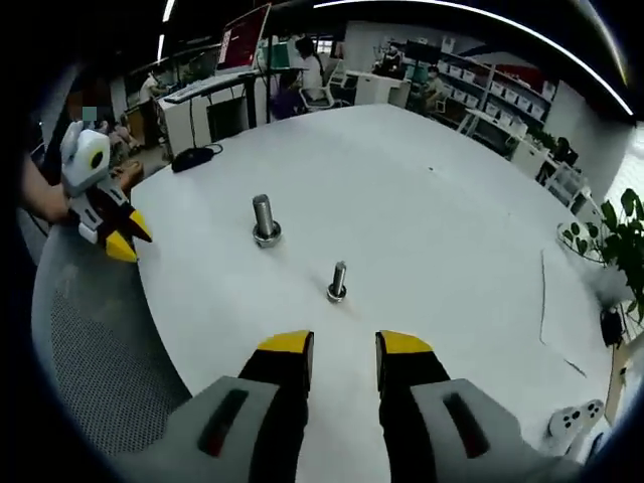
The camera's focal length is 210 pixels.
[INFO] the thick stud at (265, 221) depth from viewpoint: 0.24 m.
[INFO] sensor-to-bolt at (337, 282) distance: 0.20 m.
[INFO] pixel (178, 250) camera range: 0.25 m.
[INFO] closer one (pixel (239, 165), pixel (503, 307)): Pixel (503, 307).
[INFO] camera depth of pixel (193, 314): 0.19 m.
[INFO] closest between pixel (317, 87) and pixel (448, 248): Pixel (448, 248).
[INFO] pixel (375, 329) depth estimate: 0.21 m.
